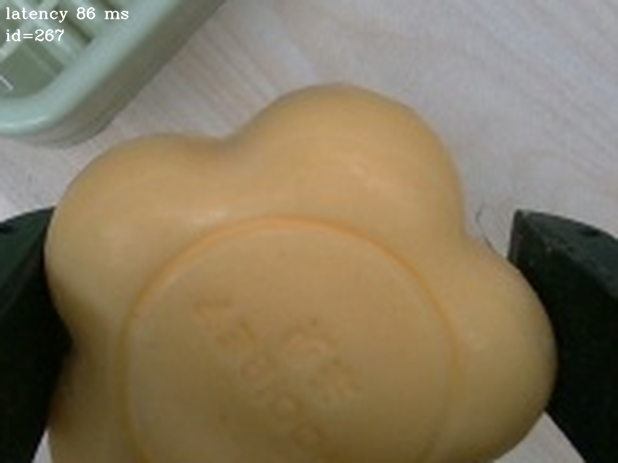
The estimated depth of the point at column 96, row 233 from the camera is 7.4 centimeters.
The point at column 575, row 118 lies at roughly 18.6 centimeters from the camera.
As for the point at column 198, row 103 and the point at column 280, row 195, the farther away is the point at column 198, row 103.
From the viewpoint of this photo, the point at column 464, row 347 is 7.7 centimeters away.
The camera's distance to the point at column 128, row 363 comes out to 7.3 centimeters.
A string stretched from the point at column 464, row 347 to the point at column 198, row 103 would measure 11.8 centimeters.
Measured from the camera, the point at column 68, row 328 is 8.1 centimeters away.
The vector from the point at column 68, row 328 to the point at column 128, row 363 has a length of 1.3 centimeters.
